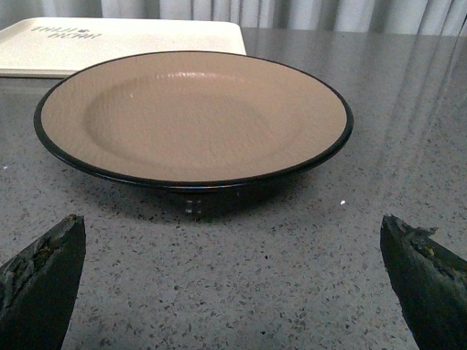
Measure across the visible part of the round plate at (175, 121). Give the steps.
Real size ≈ 20.9 cm
Edge pixels: (34, 121), (352, 121)
Size in pixels = 352 − 34 = 318 px
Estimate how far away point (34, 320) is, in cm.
7.6
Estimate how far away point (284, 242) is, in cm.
21.3
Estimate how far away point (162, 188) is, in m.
0.178
